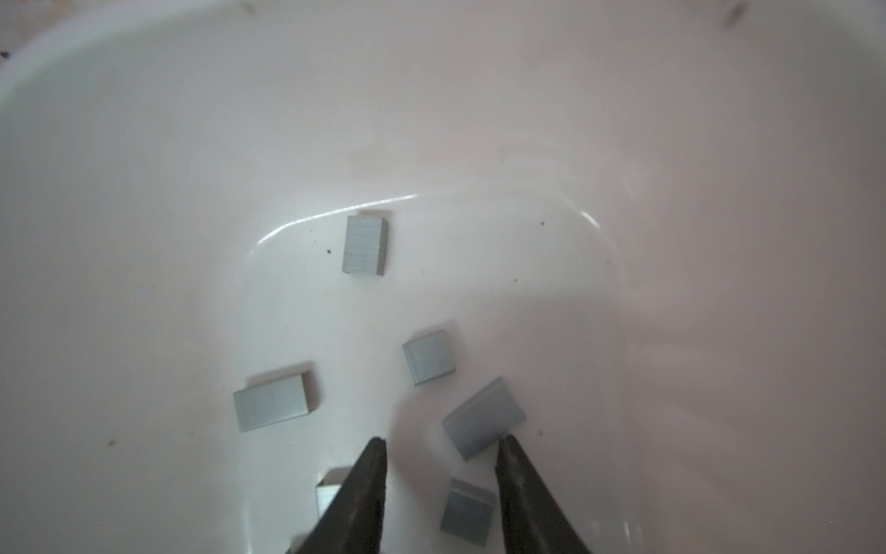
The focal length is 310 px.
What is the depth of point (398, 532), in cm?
9.8
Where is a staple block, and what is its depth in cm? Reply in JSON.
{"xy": [490, 414], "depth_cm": 9.8}
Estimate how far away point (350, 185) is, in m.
0.107
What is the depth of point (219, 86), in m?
0.072
